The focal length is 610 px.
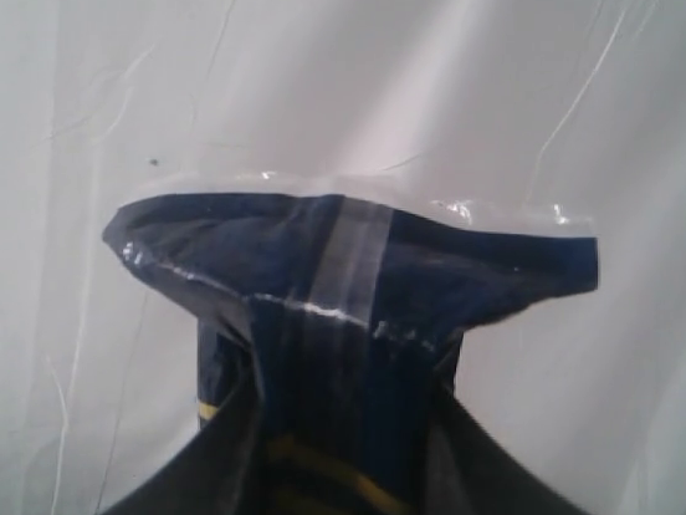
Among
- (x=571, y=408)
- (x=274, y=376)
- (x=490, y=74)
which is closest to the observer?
(x=274, y=376)

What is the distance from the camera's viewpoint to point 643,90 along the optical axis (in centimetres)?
56.4

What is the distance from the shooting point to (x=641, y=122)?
0.575 metres

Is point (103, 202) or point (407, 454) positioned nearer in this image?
point (407, 454)

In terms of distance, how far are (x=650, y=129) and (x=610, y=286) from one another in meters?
0.161

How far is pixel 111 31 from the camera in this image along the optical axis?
53.6 centimetres

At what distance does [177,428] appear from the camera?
0.670 meters

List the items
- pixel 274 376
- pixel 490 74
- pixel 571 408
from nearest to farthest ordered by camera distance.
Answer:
pixel 274 376 < pixel 490 74 < pixel 571 408

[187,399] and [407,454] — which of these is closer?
[407,454]

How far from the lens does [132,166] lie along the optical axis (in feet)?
1.881

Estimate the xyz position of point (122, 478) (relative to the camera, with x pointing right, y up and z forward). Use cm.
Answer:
(-24.2, -24.2, 68.0)

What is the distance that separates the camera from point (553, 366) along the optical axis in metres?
0.675

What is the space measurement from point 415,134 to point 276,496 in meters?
0.496

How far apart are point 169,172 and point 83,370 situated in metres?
0.227

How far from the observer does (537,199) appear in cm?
59.5

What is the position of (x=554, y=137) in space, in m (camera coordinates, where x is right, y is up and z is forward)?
(0.198, 0.112, 0.575)

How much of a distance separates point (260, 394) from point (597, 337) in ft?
2.077

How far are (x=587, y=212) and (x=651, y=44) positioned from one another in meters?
0.159

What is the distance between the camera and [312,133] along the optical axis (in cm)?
58.1

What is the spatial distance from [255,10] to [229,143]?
4.77 inches

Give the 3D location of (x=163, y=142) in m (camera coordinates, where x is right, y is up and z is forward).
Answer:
(-0.168, 0.108, 0.570)

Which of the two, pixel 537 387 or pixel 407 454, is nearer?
pixel 407 454

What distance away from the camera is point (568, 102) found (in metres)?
0.563
